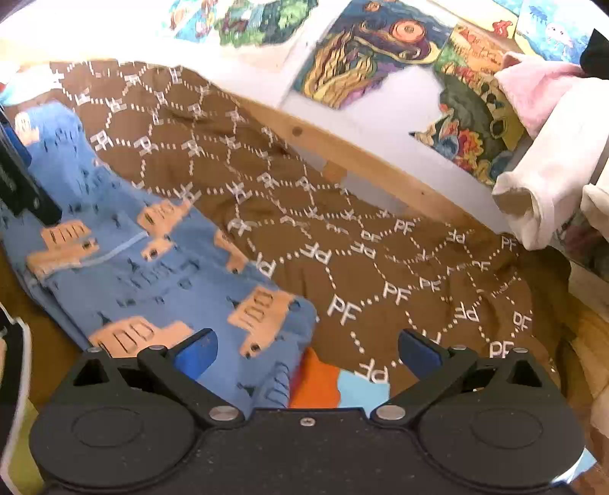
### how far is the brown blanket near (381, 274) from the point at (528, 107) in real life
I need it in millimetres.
Around 417 mm.

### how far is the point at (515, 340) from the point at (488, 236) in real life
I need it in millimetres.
Around 231 mm.

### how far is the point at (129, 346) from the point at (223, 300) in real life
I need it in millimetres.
Around 105 mm.

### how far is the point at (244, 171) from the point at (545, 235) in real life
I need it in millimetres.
Around 468 mm.

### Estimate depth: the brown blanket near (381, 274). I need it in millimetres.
It's roughly 333 mm from the lens.

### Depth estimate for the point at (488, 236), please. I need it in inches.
About 16.6 in.

